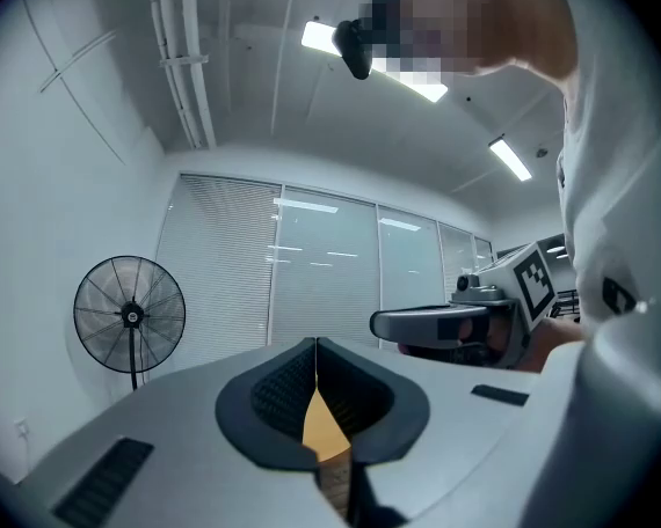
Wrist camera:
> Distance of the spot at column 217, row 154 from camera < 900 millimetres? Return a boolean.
false
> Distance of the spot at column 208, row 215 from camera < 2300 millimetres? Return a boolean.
true
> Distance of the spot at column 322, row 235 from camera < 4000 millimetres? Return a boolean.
true
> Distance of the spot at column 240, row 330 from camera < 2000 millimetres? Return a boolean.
true
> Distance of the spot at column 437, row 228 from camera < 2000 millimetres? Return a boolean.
false
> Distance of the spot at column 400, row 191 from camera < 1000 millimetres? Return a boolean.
false
